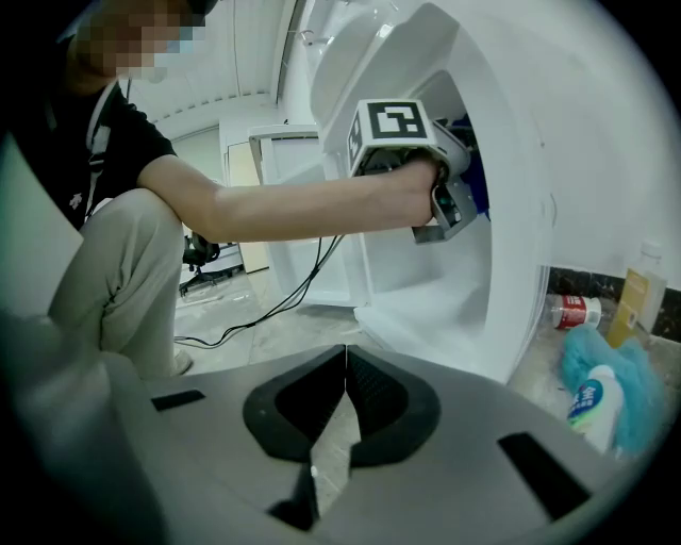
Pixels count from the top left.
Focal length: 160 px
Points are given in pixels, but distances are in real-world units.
[request] How far do you reckon point (248, 311) is from point (336, 321)?
[reply] Approx. 43.4 cm
[request] I need to know which of point (248, 311) and point (405, 337) is farther from the camera.
[reply] Point (248, 311)
[request] distance from camera to point (336, 321)?
[reply] Approx. 40.5 cm
[request] Check: point (418, 197) nearer than 20 cm to camera?
[reply] Yes
[request] What distance separates point (328, 317) from the camera?
[reply] Approx. 43.6 cm
[request] Find the distance between point (363, 163) and the camera.
[reply] Approx. 15.0 cm
